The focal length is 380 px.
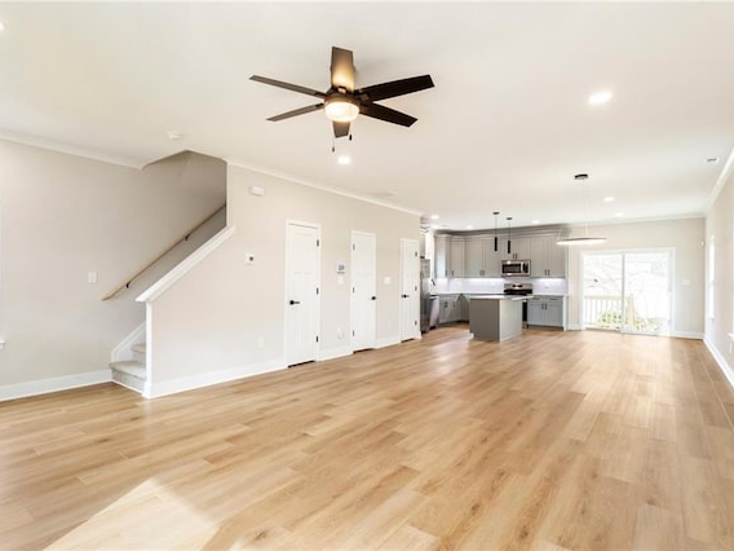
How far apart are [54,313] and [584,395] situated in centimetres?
618

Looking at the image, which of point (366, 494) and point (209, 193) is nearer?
point (366, 494)

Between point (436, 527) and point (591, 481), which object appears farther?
point (591, 481)

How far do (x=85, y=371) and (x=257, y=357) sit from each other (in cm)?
205

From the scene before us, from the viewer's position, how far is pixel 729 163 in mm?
4945

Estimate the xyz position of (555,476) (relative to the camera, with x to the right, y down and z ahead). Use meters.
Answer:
(1.24, 1.33, 2.56)

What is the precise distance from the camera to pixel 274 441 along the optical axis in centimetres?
302

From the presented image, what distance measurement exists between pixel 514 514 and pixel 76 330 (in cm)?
501

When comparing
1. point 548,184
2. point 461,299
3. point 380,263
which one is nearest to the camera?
point 548,184

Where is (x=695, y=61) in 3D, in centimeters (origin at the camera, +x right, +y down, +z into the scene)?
(224, -146, 266)

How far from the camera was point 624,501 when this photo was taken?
7.49 ft

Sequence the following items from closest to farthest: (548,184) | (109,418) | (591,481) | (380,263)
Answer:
(591,481)
(109,418)
(548,184)
(380,263)

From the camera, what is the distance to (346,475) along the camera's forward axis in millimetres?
2532

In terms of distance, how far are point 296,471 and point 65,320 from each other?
371 centimetres

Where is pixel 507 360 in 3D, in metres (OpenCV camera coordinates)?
(2.26, 1.37, 6.22)

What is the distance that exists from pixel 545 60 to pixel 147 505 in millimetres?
3774

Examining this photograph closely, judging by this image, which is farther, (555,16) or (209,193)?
(209,193)

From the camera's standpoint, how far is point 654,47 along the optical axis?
2.48m

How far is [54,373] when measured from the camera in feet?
14.2

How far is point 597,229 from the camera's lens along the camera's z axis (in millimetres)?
10050

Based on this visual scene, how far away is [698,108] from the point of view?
133 inches

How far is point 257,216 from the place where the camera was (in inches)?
203

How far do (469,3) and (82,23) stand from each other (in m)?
2.28
